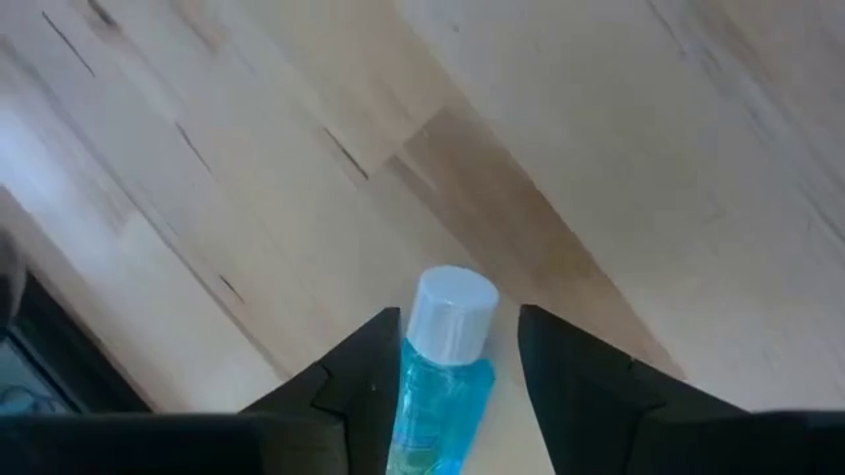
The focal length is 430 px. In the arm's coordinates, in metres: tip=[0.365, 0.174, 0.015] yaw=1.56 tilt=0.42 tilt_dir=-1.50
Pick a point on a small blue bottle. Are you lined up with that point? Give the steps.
Small blue bottle: at (439, 384)
Going straight down, the gripper lands at: (475, 300)
Error right in the image ≈ -0.008 m
Error up in the image ≈ -0.026 m
Image right, in the arm's axes = (cos(yaw), sin(yaw)) = (cos(1.56), sin(1.56)) = (0.011, 1.000)
Image up, in the arm's axes = (-sin(yaw), cos(yaw)) = (-1.000, 0.011)
Move = error right × image right + error up × image up = -0.008 × (0.011, 1.000) + (-0.026) × (-1.000, 0.011) = (0.026, -0.008) m
New position = tip + move = (0.365, 0.174) + (0.026, -0.008) = (0.391, 0.166) m
Distance to move = √(0.026² + (-0.008)²) = 0.027 m
Lined up (within 0.02 m)? 0.027 ≥ 0.02, so no
